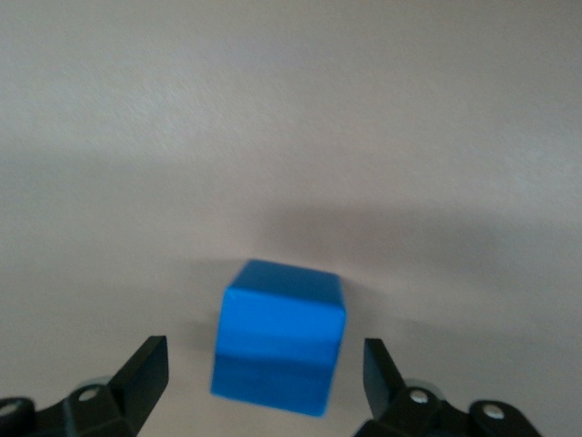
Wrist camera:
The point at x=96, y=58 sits 17.8 cm from the camera.
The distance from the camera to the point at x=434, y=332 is 18.5 cm.
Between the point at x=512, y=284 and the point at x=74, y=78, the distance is 24.7 cm.
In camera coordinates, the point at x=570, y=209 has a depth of 17.2 cm.
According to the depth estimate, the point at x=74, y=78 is 18.0 cm from the camera.
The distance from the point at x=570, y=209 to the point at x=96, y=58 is 24.8 cm.
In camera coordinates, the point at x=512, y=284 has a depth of 17.9 cm.
